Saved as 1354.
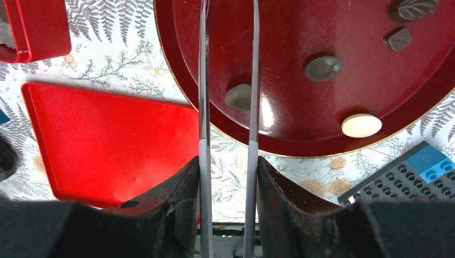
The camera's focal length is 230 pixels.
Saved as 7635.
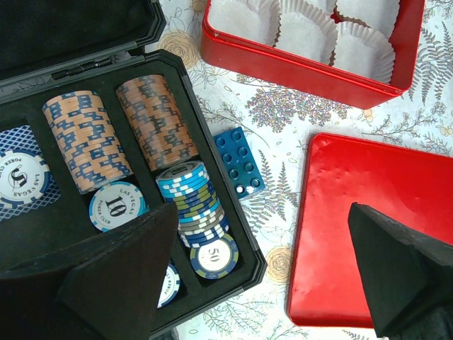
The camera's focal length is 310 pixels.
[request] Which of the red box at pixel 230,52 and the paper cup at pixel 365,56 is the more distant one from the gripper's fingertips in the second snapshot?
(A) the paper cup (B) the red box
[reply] (A)
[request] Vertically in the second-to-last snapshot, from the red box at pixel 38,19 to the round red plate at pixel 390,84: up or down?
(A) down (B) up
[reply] (A)
